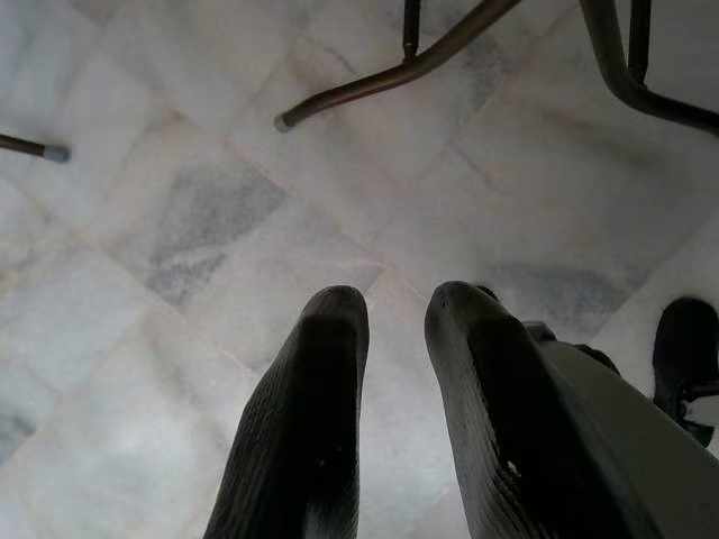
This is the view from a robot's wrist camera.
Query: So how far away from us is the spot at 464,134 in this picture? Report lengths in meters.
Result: Somewhere near 0.657m.
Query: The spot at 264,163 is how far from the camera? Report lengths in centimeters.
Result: Looks like 70.2cm.
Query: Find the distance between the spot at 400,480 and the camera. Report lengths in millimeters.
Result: About 660mm from the camera.
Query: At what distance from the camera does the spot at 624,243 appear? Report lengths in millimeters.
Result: Roughly 625mm from the viewpoint.
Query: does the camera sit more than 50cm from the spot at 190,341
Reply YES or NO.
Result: YES
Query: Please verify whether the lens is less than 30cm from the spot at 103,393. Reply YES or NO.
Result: NO
